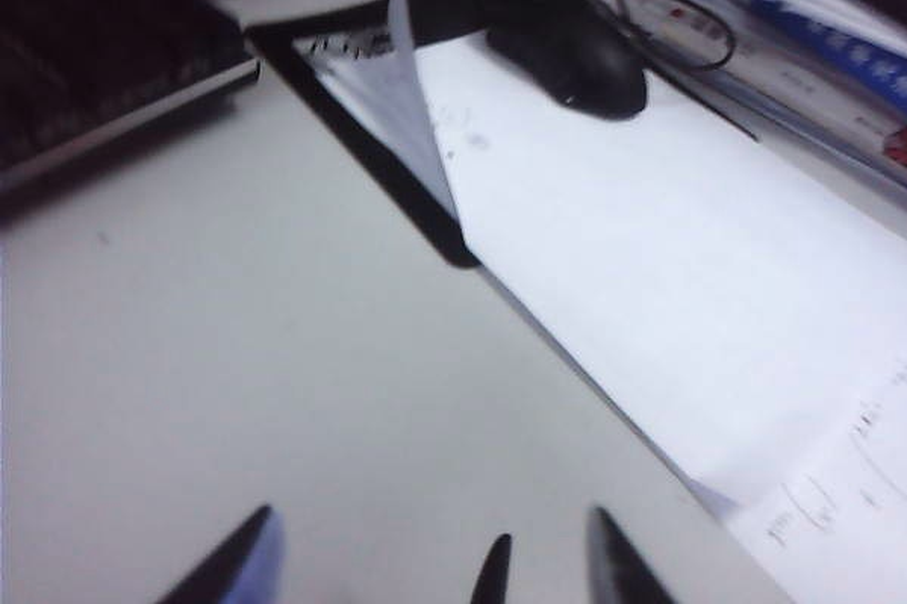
Hey, is the black mouse at (583,59) within 5.8 inches of your fingertips right now?
=> No
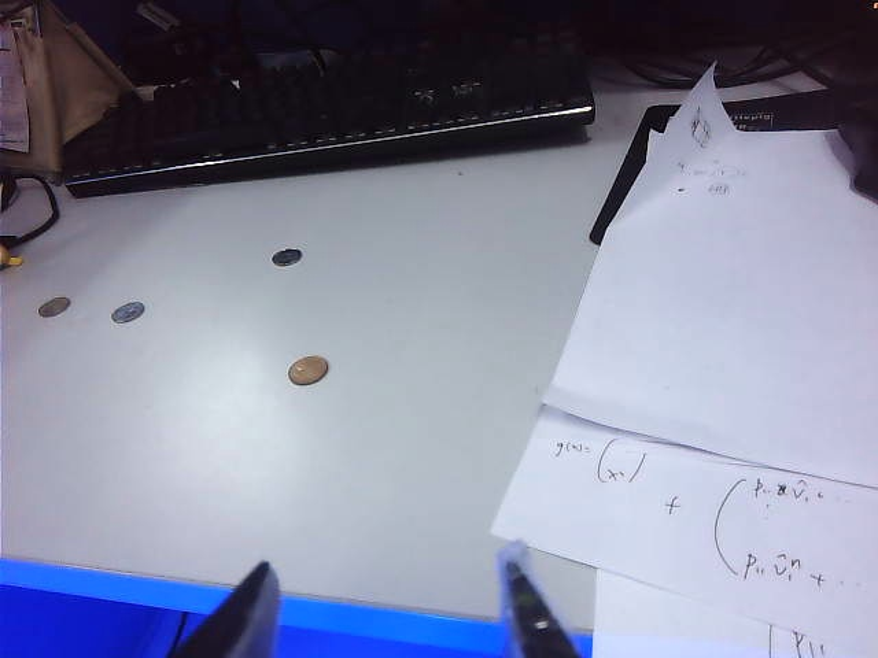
Hey, is the golden coin within 20 inches of your fingertips right now?
=> Yes
